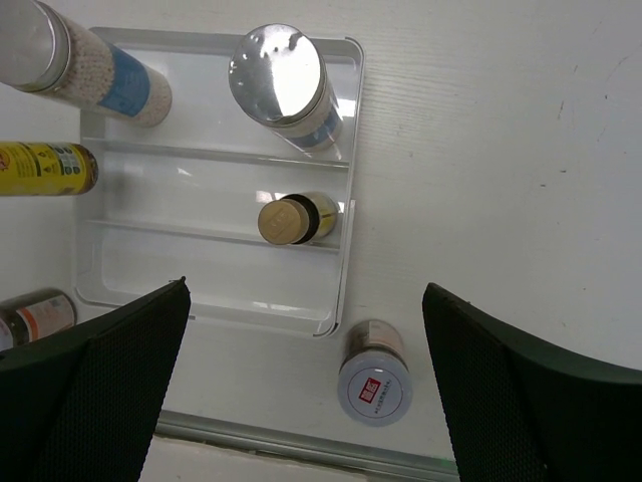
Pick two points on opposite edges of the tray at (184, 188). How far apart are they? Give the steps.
Physical span ≈ 27.4 cm
Edges: (207, 321), (225, 36)
Span in the image = √((225 - 207)² + (321 - 36)²) = 286 px
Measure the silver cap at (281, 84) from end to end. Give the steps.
Physical span ≈ 5.8 cm
Edges: (253, 31), (299, 118)
Span in the image = √((299 - 253)² + (118 - 31)²) = 98 px
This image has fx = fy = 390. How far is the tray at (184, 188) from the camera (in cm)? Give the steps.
Distance = focal length × physical span / span in the image = 390 × 27.4 / 286 = 37.4 cm
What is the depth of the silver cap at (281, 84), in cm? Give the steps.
Distance = focal length × physical span / span in the image = 390 × 5.8 / 98 = 23.1 cm
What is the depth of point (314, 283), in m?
0.401
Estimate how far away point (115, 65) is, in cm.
30.4
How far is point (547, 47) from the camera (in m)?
0.354
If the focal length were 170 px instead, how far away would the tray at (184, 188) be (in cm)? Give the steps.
Distance = focal length × physical span / span in the image = 170 × 27.4 / 286 = 16.3 cm
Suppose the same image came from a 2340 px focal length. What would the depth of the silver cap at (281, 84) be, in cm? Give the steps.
Distance = focal length × physical span / span in the image = 2340 × 5.8 / 98 = 138.5 cm
